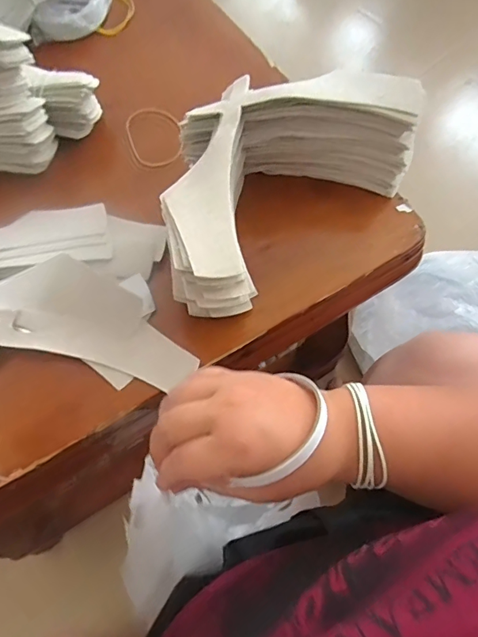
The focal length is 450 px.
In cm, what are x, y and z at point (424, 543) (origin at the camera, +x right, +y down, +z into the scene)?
(9.5, 11.4, 23.1)

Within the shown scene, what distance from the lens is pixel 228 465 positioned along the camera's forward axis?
25.8cm

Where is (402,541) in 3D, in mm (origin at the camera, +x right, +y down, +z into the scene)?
(86, 118, 239)

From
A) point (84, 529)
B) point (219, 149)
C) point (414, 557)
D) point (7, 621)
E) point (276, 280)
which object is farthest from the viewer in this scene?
point (84, 529)

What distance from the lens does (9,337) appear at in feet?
1.336

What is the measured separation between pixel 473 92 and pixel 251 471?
1.320 metres

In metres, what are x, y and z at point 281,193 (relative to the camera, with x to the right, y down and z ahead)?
(0.048, -0.140, 0.506)

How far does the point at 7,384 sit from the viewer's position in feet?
1.310

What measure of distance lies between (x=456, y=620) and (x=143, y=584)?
0.306 metres

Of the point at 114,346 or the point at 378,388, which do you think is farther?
the point at 114,346

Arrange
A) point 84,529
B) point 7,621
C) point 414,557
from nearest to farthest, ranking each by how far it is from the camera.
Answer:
point 414,557
point 7,621
point 84,529

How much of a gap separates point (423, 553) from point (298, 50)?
4.792ft

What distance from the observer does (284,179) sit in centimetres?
51.3

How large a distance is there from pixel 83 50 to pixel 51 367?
17.84 inches

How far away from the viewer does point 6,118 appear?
1.455 ft

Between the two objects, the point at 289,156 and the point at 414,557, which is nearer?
the point at 414,557

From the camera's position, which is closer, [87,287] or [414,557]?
[414,557]

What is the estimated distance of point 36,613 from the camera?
698mm

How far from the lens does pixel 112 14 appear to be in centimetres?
62.3

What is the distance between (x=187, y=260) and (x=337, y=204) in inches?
8.94

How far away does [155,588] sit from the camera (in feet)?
1.308

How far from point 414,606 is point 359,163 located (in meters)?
0.414

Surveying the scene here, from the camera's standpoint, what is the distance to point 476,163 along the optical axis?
1.155 meters
